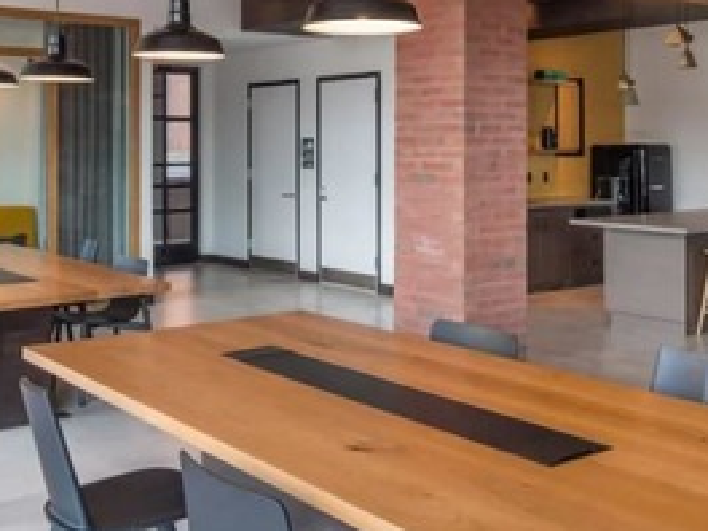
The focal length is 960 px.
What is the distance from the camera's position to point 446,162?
500cm

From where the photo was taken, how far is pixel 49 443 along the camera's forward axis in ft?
8.12

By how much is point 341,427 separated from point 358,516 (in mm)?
535

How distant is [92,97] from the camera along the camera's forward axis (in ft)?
26.5

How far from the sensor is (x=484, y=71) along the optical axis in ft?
16.3

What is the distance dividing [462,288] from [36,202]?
4404 millimetres

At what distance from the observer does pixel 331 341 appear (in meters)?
3.40

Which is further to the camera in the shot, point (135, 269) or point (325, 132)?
point (325, 132)

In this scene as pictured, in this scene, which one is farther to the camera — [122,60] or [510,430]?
[122,60]

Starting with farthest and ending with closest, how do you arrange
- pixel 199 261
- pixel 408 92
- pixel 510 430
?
1. pixel 199 261
2. pixel 408 92
3. pixel 510 430

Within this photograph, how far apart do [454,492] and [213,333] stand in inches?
65.8

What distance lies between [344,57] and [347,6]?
6.86 meters

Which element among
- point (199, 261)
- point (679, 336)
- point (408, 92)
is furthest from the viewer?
point (199, 261)

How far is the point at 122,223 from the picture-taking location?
8.30 metres

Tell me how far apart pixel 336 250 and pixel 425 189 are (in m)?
4.93

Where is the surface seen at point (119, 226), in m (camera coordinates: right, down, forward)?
(-2.05, -0.35, 8.30)

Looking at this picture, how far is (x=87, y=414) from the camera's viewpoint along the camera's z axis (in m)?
5.24

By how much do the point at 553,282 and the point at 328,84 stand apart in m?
3.06

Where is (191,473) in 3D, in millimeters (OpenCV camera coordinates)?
(-339, 425, 2043)

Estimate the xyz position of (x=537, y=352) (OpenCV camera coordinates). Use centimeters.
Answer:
(129, 59, 695)

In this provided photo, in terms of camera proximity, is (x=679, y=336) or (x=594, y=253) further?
(x=594, y=253)

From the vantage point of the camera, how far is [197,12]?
856 centimetres

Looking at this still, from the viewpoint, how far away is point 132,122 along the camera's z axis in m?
8.20
